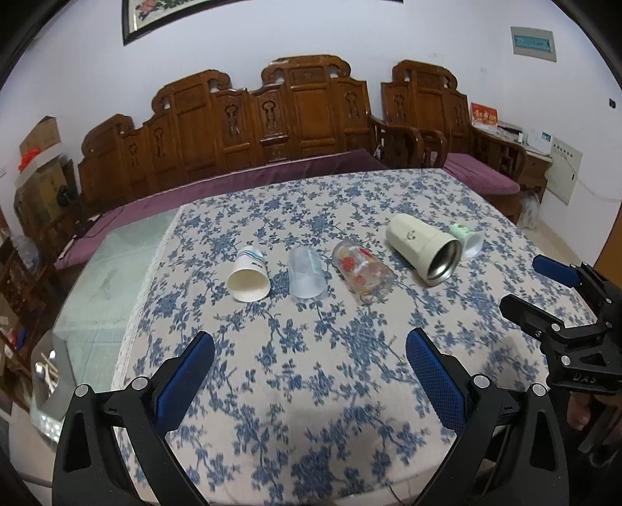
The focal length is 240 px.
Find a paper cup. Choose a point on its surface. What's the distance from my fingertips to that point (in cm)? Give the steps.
Where the fingertips would meet: at (310, 326), depth: about 13.1 cm
Paper cup: at (249, 275), depth: about 37.0 cm
Forward = object depth - fingertip depth = 37.0 - 13.1 = 23.9 cm
Right of the fingertips: about -9.6 cm
Down from the fingertips: about -1.7 cm
Distance = sqrt(forward^2 + right^2 + down^2) = sqrt(23.9^2 + (-9.6)^2 + (-1.7)^2) = 25.8 cm
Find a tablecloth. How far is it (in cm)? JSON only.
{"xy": [296, 389], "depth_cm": 27.7}
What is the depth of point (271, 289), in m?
0.42
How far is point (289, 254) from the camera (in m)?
0.47
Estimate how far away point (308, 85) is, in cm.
109.9
